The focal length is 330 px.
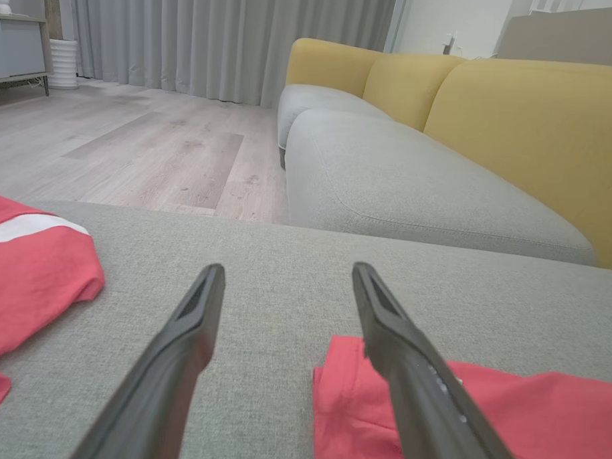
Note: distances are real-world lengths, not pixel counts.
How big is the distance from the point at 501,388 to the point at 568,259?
57.9 cm

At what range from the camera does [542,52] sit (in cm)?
137.9

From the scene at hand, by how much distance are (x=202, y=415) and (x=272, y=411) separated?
37mm

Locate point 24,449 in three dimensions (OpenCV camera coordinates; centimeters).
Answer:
(-12.7, 9.9, 12.8)

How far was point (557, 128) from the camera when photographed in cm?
86.4

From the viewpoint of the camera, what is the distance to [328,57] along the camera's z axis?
8.331ft

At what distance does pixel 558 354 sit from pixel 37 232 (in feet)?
1.337

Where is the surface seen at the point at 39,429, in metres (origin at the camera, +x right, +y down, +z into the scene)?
(-0.126, 0.095, 0.137)

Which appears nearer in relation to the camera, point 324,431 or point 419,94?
point 324,431

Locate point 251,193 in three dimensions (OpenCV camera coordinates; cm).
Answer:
(-23.9, -15.6, 140.3)

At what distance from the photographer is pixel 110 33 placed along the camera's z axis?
301.2 centimetres

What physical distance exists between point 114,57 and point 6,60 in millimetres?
1469

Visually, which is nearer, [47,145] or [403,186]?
[403,186]

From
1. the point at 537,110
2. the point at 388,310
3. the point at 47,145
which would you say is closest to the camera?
the point at 388,310

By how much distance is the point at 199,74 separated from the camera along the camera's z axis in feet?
10.651

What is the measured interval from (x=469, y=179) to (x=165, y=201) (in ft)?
3.210

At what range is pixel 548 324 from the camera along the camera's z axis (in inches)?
11.19

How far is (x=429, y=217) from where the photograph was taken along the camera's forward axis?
1.932 ft

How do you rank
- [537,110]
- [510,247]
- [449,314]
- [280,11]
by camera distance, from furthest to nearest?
[280,11] > [537,110] > [510,247] > [449,314]

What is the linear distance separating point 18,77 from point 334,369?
273.8 centimetres

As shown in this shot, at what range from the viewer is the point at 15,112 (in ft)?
5.803

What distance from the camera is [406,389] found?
0.068 metres

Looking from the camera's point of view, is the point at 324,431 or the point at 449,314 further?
the point at 449,314
